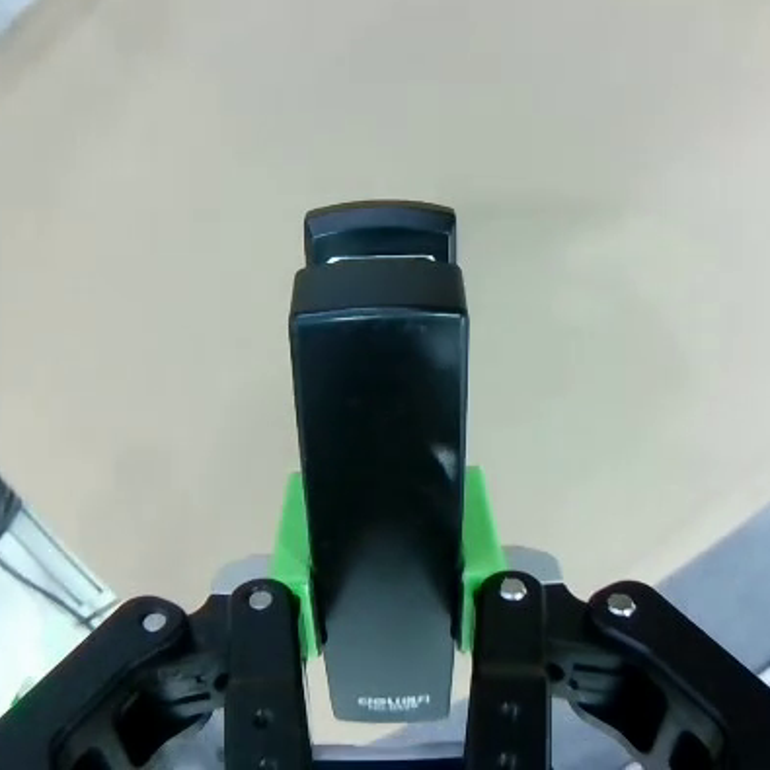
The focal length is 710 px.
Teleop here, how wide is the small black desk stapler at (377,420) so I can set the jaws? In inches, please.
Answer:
I'd put it at 1.0 in.
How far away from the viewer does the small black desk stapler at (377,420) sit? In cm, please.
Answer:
10.5 cm or so.
